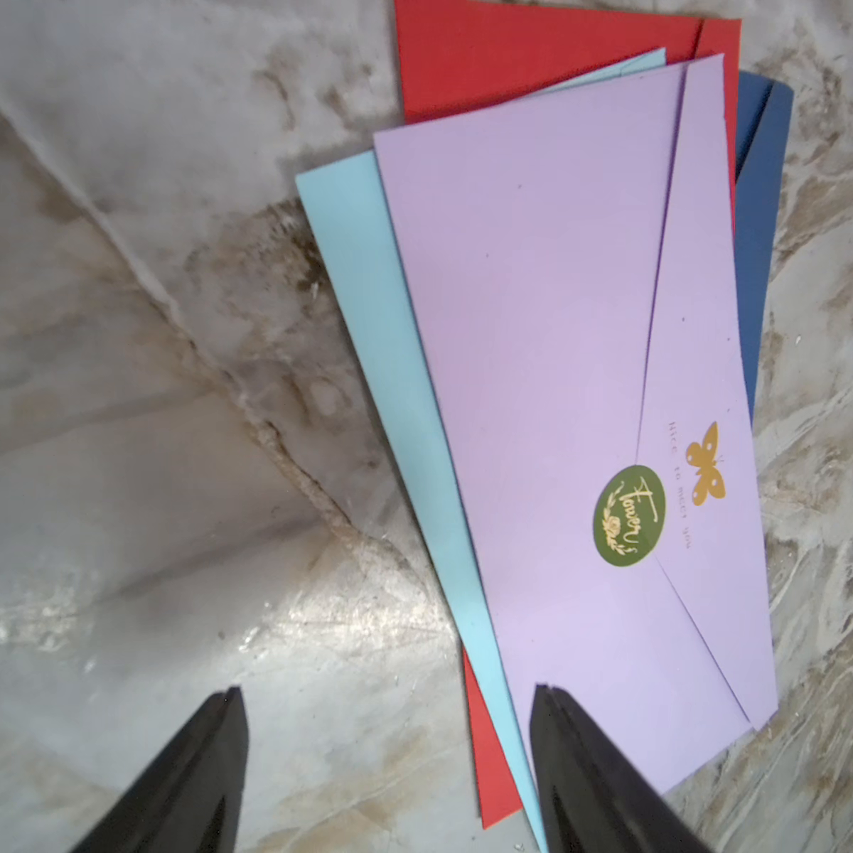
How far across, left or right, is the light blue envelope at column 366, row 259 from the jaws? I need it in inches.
The lateral move that lines the hand up with the light blue envelope at column 366, row 259 is 0.2 in left.
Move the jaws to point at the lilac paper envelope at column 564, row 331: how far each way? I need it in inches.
Along its own axes, the gripper should go toward the lilac paper envelope at column 564, row 331 by 2.0 in right and 2.0 in up.
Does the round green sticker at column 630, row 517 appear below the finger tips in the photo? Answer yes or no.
No.
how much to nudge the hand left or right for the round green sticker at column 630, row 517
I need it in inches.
For the fingers to line up with the round green sticker at column 630, row 517, the hand should shift 3.2 in right.
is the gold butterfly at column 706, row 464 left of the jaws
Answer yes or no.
no
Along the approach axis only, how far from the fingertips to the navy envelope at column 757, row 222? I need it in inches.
Only counting the approach direction, the navy envelope at column 757, row 222 is forward of the fingertip plane by 4.4 in.
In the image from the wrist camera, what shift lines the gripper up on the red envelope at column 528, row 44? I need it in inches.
For a straight-on approach to the red envelope at column 528, row 44, shift the end effector 1.4 in right and 4.6 in up.
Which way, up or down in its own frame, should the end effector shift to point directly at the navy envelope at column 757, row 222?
For pointing at the navy envelope at column 757, row 222, the required vertical shift in the gripper frame is up.
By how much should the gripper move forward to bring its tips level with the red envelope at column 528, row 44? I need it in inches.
In the gripper's forward direction, the gap from the tips to the red envelope at column 528, row 44 measures 3.6 in.
